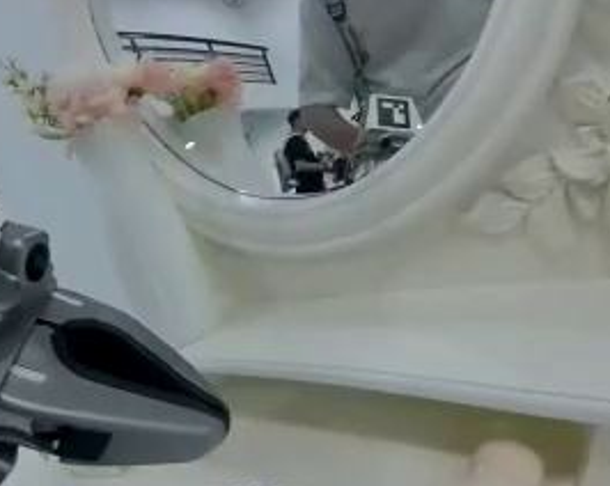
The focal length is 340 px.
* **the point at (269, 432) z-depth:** 291 mm
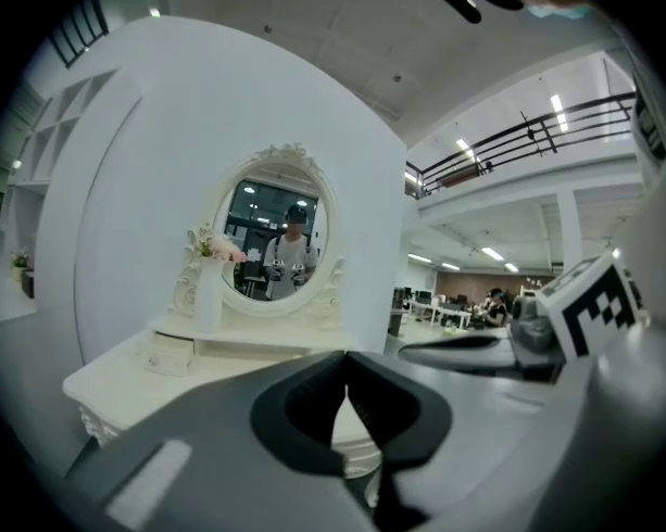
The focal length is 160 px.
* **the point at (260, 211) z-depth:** 639 mm
